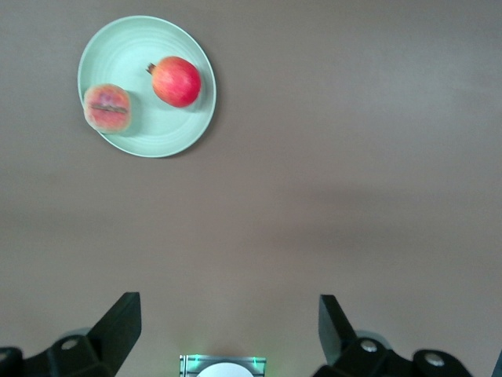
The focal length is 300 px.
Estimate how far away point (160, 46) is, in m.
0.51
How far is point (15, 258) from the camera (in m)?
0.59
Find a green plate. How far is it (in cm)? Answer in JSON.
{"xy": [118, 55], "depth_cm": 50.8}
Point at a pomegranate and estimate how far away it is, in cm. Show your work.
Location: (176, 82)
Opposite edges: (168, 56), (184, 106)
Span in the image = √((184 - 168)² + (106 - 56)²) = 52 px
Physical span ≈ 7.7 cm
Depth = focal length × physical span / span in the image = 300 × 7.7 / 52 = 44.4 cm
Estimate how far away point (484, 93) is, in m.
0.57
